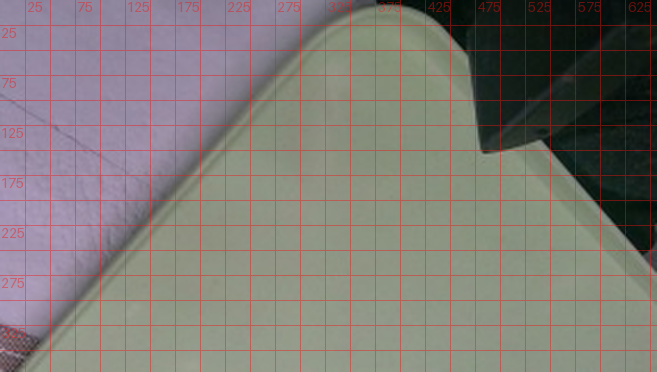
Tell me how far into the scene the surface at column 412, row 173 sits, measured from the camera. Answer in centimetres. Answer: 21.9cm
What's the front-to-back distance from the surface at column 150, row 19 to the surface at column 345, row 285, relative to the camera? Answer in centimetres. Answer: 8.1cm
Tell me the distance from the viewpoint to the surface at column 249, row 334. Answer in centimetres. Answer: 24.0cm
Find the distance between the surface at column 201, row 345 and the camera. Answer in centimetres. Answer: 23.5cm
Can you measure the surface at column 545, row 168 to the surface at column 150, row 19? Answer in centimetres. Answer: 18.0cm
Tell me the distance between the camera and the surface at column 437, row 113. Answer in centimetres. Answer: 20.7cm
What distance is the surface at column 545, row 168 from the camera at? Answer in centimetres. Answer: 23.5cm
